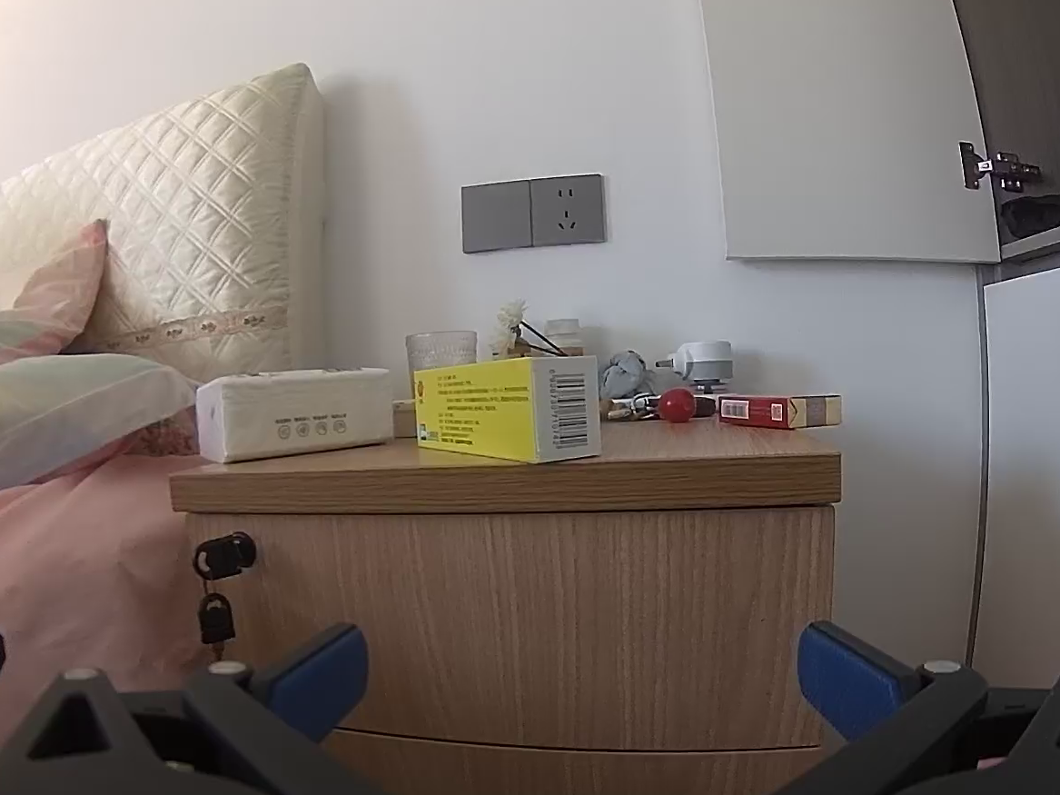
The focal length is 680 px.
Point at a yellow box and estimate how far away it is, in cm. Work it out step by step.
Location: (482, 410)
Opposite edges: (505, 359), (509, 460)
Apparent span = √((509 − 505)² + (460 − 359)²) = 101 px
Actual span ≈ 5.1 cm
Depth = focal length × actual span / apparent span = 680 × 5.1 / 101 = 34.3 cm
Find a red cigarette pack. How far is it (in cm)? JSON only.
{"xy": [777, 410], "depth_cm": 44.3}
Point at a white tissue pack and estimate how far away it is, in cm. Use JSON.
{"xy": [296, 414], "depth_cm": 43.2}
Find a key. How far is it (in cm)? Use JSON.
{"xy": [216, 619], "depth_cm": 35.5}
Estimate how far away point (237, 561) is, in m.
0.363
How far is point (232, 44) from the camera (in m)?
0.755
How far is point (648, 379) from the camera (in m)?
0.686
